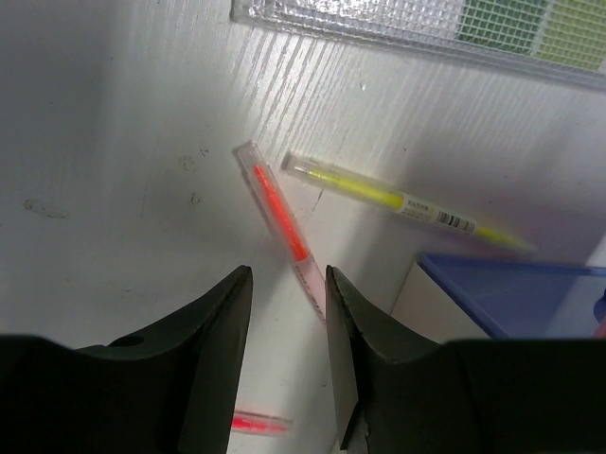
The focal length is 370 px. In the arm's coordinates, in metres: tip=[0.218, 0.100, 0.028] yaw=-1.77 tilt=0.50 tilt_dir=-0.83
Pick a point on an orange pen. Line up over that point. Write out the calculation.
Orange pen: at (283, 227)
Spot straight below the gripper: (277, 252)
Error right in the image ≈ 0.003 m
Error up in the image ≈ 0.012 m
Image right, in the arm's axes = (cos(yaw), sin(yaw)) = (cos(-1.77), sin(-1.77)) = (-0.198, -0.980)
Image up, in the arm's axes = (-sin(yaw), cos(yaw)) = (0.980, -0.198)
Move = error right · image right + error up · image up = 0.003 · (-0.198, -0.980) + 0.012 · (0.980, -0.198) = (0.011, -0.005) m
Goal = tip + move = (0.218, 0.100) + (0.011, -0.005) = (0.229, 0.095) m
Length of the move = √(0.011² + (-0.005)²) = 0.012 m
Lined up before the move (within 0.02 m)? 0.012 < 0.02, so yes
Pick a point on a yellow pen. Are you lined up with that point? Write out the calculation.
Yellow pen: at (398, 196)
Spot straight below the gripper: (277, 252)
Error right in the image ≈ 0.055 m
Error up in the image ≈ 0.021 m
Image right, in the arm's axes = (cos(yaw), sin(yaw)) = (cos(-1.77), sin(-1.77)) = (-0.198, -0.980)
Image up, in the arm's axes = (-sin(yaw), cos(yaw)) = (0.980, -0.198)
Move = error right · image right + error up · image up = 0.055 · (-0.198, -0.980) + 0.021 · (0.980, -0.198) = (0.010, -0.058) m
Goal = tip + move = (0.218, 0.100) + (0.010, -0.058) = (0.228, 0.042) m
Length of the move = √(0.010² + (-0.058)²) = 0.059 m
Lined up (within 0.02 m)? 0.059 ≥ 0.02, so no
